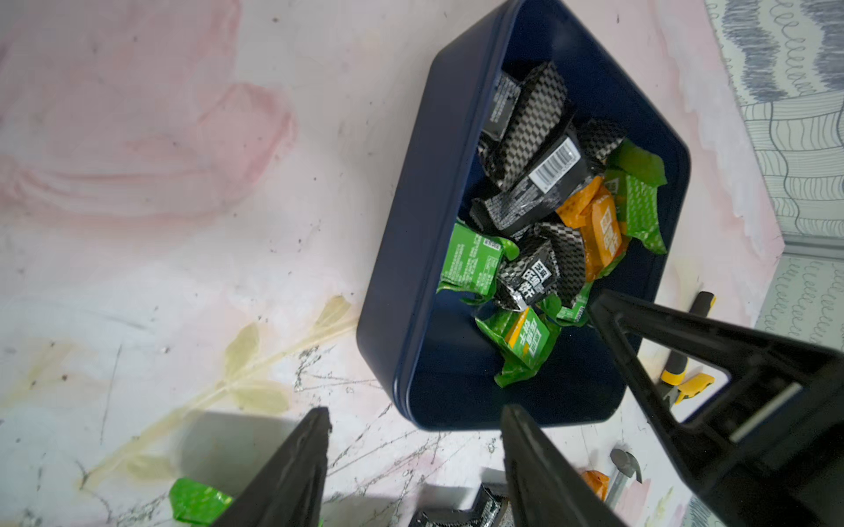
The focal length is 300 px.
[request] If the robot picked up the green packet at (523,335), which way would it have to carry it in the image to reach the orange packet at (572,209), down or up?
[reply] Up.
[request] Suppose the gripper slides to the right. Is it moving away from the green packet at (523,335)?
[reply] No.
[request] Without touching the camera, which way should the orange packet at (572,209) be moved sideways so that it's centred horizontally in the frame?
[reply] Left.
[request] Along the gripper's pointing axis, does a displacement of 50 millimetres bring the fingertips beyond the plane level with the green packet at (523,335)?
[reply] No.
